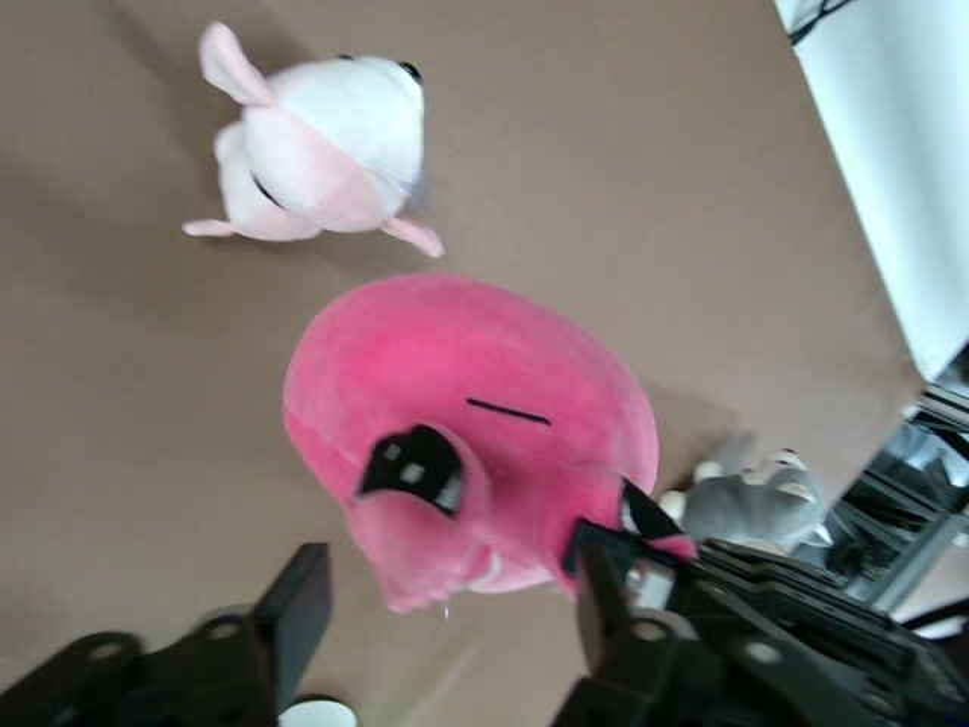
1. Suppose the pink toy at pixel column 470, row 424 exactly fills one box and the ear at pixel column 227, row 68 exactly fills another. Which box holds the pink toy at pixel column 470, row 424, the bigger box or the smaller box? Format: JSON
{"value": "the bigger box"}
2. After mirroring the image left-to-right, which would appear higher, the pink toy at pixel column 470, row 424 or the ear at pixel column 227, row 68? Format: JSON
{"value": "the ear"}
3. With only a small cloth at hand, which would be easier to cover completely, the ear at pixel column 227, row 68 or the pink toy at pixel column 470, row 424? Format: JSON
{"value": "the ear"}
4. From the camera's view, does putting your hand on the left side of the ear at pixel column 227, row 68 and pushing move the ear at pixel column 227, row 68 toward the pink toy at pixel column 470, row 424? Format: JSON
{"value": "yes"}
5. In a Cartesian frame with y pointing up over the image, would subtracting the y of the pink toy at pixel column 470, row 424 from the y of the ear at pixel column 227, row 68 give a positive or negative number? Format: JSON
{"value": "positive"}
6. Which is nearer the left edge of the frame, the pink toy at pixel column 470, row 424 or the ear at pixel column 227, row 68? Format: JSON
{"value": "the ear"}
